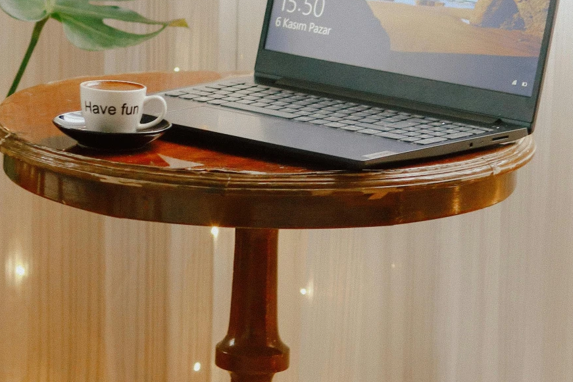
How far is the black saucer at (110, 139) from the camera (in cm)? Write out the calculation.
Opposite edges: (53, 120), (168, 129)
True span ≈ 10.8 cm
Span in pixels = √((168 - 53)² + (129 - 120)²) = 115 px
Focal length ≈ 3030 px
Distance = focal length · true span / span in pixels = 3030 · 10.8 / 115 = 284.6 cm
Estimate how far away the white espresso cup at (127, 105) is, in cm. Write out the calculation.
Opposite edges: (80, 106), (166, 106)
True span ≈ 8.1 cm
Span in pixels = 166 - 80 = 86 px
Distance = focal length · true span / span in pixels = 3030 · 8.1 / 86 = 285.4 cm
